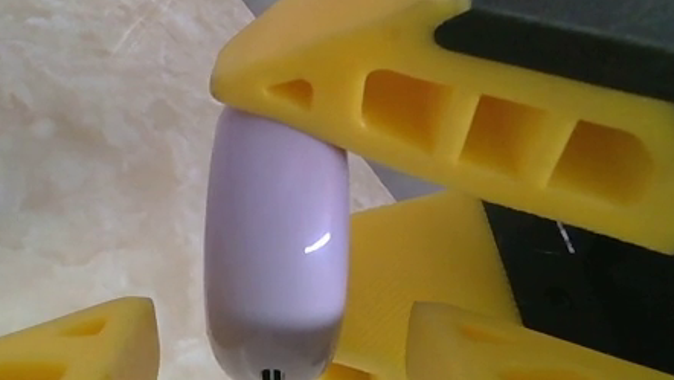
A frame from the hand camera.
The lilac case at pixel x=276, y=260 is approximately 20 millimetres in width.
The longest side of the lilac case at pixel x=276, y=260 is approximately 34 millimetres.
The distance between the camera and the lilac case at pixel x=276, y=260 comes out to 78 millimetres.
